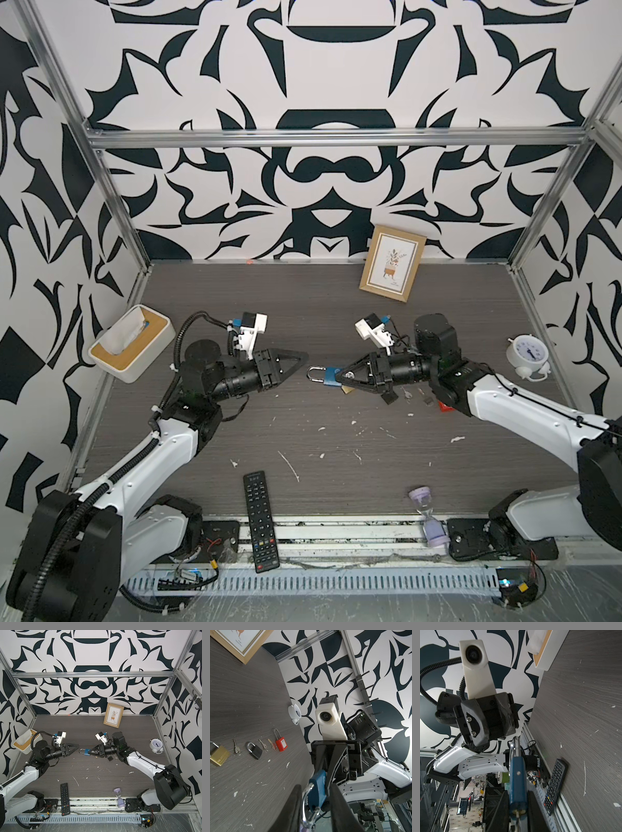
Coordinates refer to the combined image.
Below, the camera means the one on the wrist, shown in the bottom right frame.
the small metal key at (517, 815) fingertip range (m) ... 0.027
